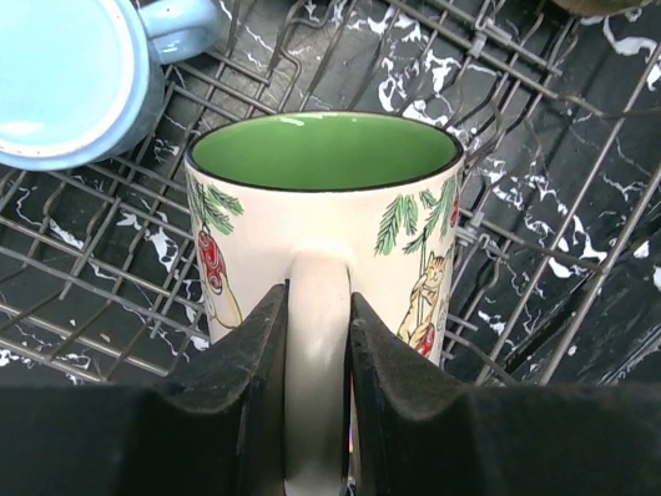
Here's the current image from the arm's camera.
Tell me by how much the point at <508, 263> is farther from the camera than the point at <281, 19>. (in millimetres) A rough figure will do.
roughly 50 mm

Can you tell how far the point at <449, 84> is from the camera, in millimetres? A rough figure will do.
roughly 336 mm

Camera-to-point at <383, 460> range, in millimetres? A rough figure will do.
roughly 69 mm

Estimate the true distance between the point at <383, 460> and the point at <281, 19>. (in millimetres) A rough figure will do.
roughly 308 mm

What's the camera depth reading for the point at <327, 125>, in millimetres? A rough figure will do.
roughly 221 mm

